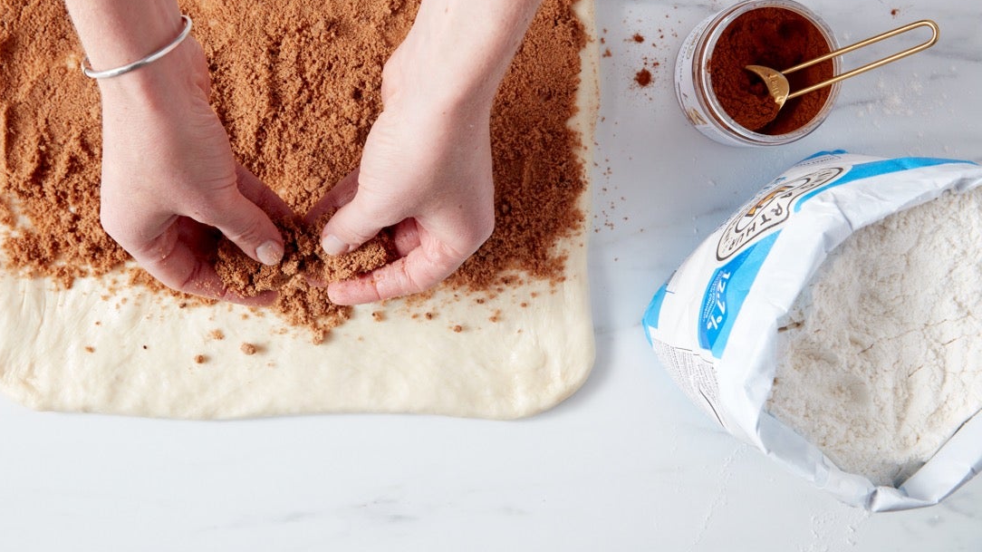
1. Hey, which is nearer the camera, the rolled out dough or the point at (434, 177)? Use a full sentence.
Checking the rolled out dough against the point at (434, 177), the one with less depth is the point at (434, 177).
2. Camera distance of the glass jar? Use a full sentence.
The estimated depth of the glass jar from the camera is 55 cm.
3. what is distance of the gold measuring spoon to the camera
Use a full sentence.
Relative to the camera, the gold measuring spoon sits at a depth of 55 cm.
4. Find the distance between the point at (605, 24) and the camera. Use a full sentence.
By my estimate, the point at (605, 24) is 60 cm from the camera.
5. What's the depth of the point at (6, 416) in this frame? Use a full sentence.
The point at (6, 416) has a depth from the camera of 57 cm.
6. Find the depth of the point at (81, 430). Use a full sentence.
The point at (81, 430) is at a depth of 57 cm.
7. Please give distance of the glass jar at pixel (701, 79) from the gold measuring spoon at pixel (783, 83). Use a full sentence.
The direct distance between the glass jar at pixel (701, 79) and the gold measuring spoon at pixel (783, 83) works out to 5 cm.
